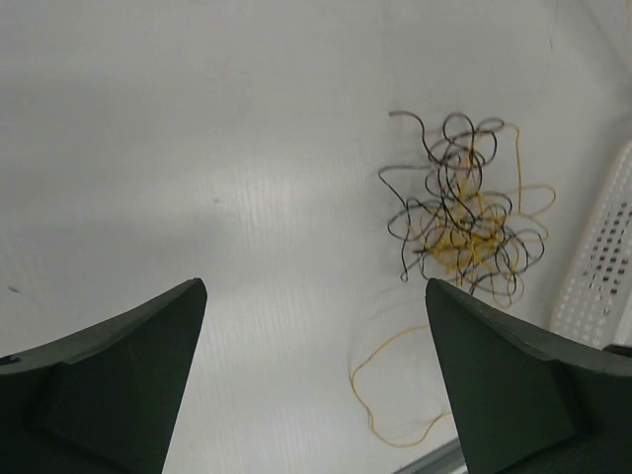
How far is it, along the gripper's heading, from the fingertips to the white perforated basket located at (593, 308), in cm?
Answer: 12.9 centimeters
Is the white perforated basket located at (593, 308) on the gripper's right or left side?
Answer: right
